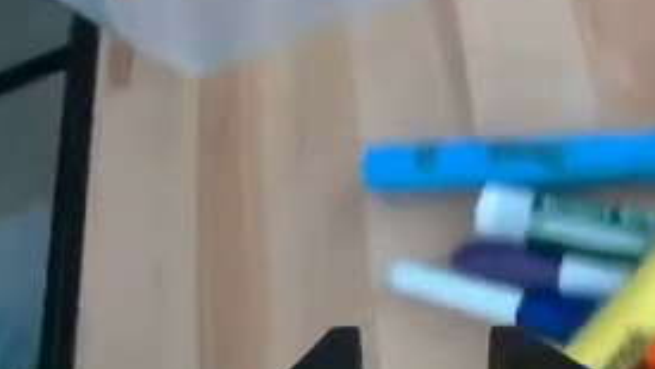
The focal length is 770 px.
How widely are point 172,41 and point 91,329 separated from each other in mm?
129

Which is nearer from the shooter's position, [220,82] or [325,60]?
[325,60]

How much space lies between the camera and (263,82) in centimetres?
34.6

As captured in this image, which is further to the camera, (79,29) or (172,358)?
(79,29)

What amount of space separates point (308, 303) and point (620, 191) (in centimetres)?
11.9

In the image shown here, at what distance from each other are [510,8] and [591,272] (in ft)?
0.383

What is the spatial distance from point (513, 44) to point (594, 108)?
0.143 feet

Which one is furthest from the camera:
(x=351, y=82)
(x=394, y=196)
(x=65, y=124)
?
(x=65, y=124)

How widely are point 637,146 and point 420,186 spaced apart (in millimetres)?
75

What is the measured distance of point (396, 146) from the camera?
0.281 metres

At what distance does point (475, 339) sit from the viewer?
25.5cm

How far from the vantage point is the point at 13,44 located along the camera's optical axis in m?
1.941

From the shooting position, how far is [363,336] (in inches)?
10.81

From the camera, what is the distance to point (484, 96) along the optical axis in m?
0.291

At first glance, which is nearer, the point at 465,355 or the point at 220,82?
the point at 465,355

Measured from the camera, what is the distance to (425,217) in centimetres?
28.2

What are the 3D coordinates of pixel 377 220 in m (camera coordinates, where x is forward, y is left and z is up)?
(0.291, -0.019, -0.014)

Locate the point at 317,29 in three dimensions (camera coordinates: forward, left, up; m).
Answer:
(0.342, 0.003, 0.067)

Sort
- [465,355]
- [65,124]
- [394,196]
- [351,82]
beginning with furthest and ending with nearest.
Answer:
[65,124] → [351,82] → [394,196] → [465,355]

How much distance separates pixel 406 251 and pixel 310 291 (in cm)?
4.0

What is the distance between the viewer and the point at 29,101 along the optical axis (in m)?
1.817

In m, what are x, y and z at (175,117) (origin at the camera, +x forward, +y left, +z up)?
(0.362, 0.069, 0.030)

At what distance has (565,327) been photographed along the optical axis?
232 mm
